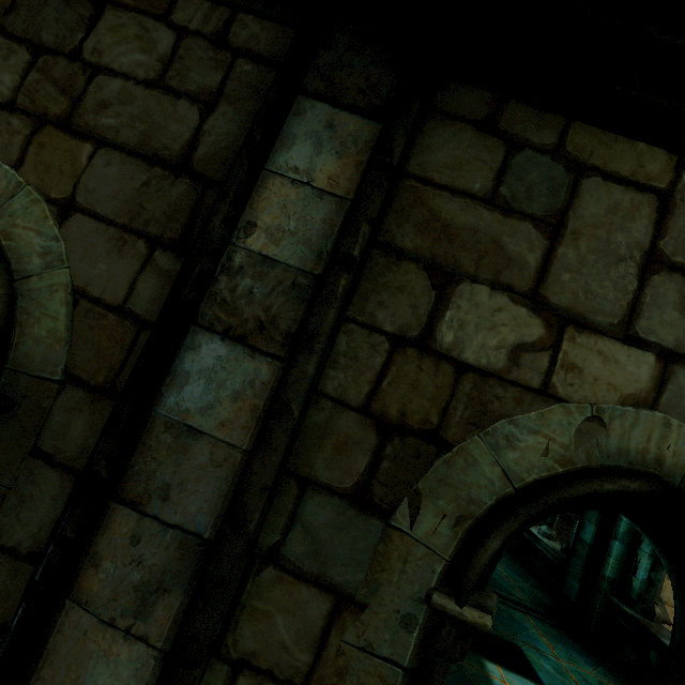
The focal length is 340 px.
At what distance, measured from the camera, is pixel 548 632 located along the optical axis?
5.88 metres

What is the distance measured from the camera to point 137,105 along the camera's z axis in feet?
4.55

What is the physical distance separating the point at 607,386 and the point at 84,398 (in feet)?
6.14

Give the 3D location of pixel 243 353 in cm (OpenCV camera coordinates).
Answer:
(-32, 4, 110)

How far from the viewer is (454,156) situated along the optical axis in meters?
1.31

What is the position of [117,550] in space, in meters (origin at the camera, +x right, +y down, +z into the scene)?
(-0.69, 0.64, 1.05)

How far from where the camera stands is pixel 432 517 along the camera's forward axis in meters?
1.16

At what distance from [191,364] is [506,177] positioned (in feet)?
4.33

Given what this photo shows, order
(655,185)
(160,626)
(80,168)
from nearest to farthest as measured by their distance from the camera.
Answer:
1. (160,626)
2. (655,185)
3. (80,168)

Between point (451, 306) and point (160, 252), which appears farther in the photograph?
point (160, 252)

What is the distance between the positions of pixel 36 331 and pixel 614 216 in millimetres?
2186

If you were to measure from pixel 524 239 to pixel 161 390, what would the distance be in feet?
4.49

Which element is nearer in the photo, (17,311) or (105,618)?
(105,618)

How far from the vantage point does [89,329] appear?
1.29 m

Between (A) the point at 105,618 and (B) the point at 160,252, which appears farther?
(B) the point at 160,252

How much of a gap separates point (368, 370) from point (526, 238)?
0.76 metres

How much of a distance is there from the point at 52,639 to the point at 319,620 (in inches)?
31.4

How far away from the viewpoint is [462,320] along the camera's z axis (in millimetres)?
1232

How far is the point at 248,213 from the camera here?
3.80ft

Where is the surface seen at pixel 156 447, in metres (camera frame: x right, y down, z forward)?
(-0.59, 0.33, 1.08)

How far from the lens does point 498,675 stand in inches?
168

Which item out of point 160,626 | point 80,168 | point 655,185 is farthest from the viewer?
point 80,168

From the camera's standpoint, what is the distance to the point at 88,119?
4.53ft
